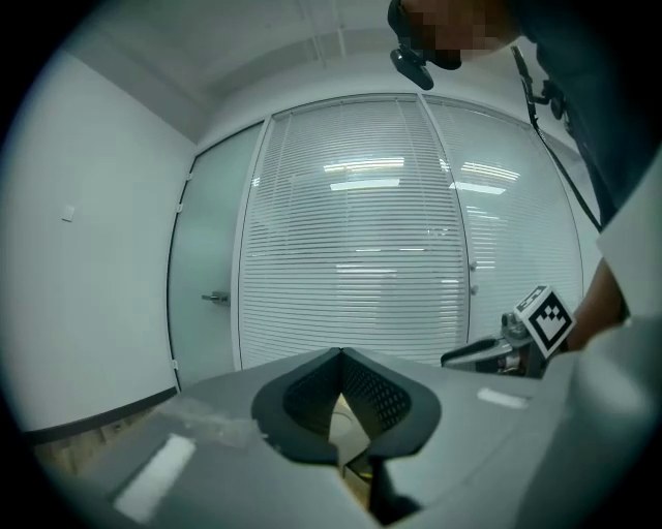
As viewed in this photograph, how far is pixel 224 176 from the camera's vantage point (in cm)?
89.5

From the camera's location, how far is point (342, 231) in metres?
0.684

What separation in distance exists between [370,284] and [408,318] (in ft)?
0.698

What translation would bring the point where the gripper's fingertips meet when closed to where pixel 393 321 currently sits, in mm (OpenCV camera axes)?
(233, 176, 494)

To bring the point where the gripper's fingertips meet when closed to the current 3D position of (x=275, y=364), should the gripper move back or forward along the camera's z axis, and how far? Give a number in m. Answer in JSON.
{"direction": "back", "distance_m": 0.030}

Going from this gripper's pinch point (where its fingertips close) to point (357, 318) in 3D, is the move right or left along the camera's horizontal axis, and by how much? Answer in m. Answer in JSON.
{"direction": "right", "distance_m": 0.084}

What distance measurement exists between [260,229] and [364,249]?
0.544 meters

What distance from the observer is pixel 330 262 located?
0.679 meters

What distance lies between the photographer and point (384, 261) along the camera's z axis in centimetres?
63.8

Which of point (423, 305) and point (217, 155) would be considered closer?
point (423, 305)

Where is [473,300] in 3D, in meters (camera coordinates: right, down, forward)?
(0.606, 0.147, 0.547)

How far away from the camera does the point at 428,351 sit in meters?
0.561

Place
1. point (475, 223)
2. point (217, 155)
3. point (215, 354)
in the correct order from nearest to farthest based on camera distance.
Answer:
point (475, 223) → point (215, 354) → point (217, 155)

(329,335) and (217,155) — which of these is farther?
(217,155)

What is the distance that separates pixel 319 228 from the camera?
0.706 m

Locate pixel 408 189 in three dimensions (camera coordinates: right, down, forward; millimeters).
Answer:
(340, -362, 648)

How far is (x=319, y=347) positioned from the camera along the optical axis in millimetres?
645

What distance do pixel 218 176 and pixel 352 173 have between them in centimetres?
100.7

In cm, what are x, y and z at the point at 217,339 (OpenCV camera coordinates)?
(-71.8, 44.6, 76.9)

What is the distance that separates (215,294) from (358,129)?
1277 mm

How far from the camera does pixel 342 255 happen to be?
673mm

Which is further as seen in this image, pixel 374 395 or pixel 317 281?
pixel 317 281

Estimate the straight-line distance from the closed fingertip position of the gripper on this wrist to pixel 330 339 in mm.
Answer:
592

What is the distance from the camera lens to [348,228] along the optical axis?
0.682m

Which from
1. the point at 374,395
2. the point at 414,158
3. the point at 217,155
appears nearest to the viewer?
the point at 374,395

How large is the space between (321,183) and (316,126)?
0.477 meters

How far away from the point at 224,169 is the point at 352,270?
118.4 cm
